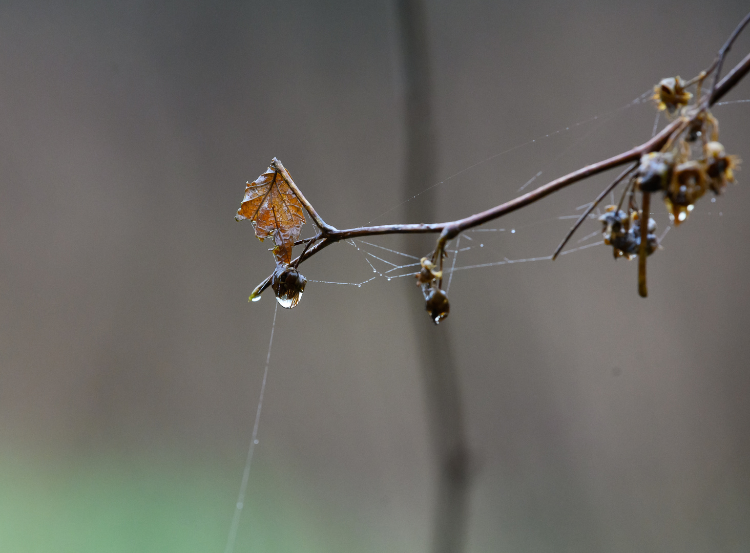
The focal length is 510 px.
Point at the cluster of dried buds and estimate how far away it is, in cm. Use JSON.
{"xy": [671, 172], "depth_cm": 6.5}
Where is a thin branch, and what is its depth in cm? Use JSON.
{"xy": [593, 208], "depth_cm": 7.5}
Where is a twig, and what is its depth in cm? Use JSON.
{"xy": [643, 243], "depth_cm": 7.1}
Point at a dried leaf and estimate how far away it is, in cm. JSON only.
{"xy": [273, 212], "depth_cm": 8.8}
